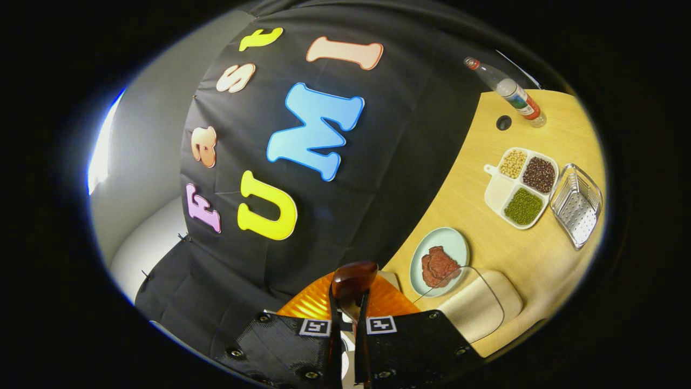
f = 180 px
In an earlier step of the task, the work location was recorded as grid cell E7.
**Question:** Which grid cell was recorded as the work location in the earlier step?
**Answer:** Grid cell E7.

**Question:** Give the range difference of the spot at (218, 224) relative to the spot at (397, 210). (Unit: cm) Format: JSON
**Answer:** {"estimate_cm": 13.3}

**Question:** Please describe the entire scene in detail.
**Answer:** A fisheye view shows a light wood-coloured table holding a bottle, a divided white dish of beans and grains, a metal wire basket, and a pale plate with a reddish-brown piece of food that resembles meat. Beside the table, a black cloth displays large colourful letters, including "UMI" and "Fast". The jaws of a gripper are visible at the bottom of the image, with a dark brown, glossy object between or near their tips.

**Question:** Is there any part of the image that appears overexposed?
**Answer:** Yes, a bright area at the far left edge of the view appears overexposed.

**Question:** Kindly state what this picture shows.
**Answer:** The picture shows a wide-angle view from a gripper facing a wooden table with food items and a bottle, next to a black cloth decorated with colourful letters.

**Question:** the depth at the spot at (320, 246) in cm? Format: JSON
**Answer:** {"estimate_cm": 69.4}

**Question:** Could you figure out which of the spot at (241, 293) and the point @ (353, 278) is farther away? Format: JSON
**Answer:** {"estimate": "spot at (241, 293)"}

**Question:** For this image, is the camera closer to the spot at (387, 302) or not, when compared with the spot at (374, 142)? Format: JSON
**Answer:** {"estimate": true}

